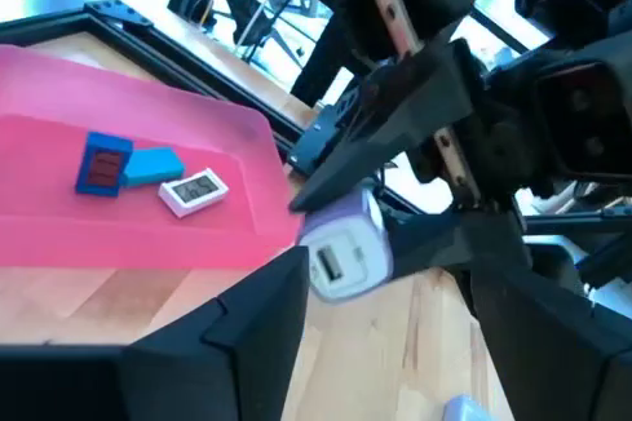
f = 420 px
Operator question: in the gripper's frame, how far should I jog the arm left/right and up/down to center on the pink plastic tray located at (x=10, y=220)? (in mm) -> left 224 mm, down 50 mm
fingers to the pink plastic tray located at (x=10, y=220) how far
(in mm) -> 269 mm
